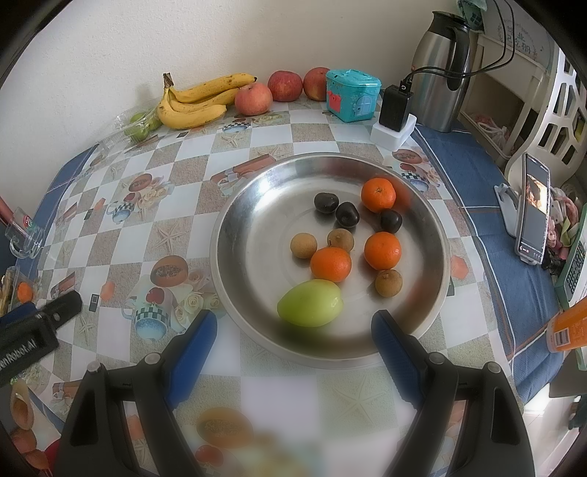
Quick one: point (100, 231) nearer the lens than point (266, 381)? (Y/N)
N.
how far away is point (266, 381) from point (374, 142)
35.9cm.
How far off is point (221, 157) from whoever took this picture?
31.3cm.
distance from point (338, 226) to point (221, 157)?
21.0cm.
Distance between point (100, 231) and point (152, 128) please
27.6cm.
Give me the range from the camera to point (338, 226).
24.3cm.
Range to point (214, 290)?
21.5cm.
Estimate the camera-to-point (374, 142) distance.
31.6cm.
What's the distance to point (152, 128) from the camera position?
38.6cm.
